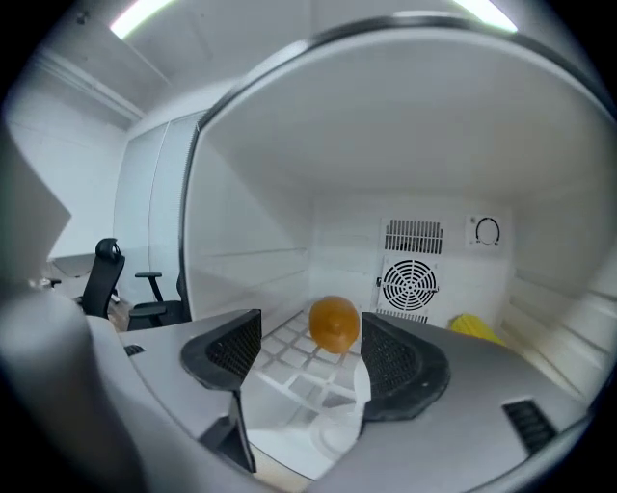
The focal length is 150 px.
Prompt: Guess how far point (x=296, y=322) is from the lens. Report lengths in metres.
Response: 0.226

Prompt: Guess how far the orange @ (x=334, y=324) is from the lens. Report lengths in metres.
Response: 0.157

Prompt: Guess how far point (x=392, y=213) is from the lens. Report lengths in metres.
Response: 0.201

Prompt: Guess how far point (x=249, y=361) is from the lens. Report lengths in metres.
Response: 0.066

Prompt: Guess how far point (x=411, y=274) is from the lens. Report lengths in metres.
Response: 0.184

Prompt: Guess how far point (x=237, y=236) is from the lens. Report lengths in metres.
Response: 0.137

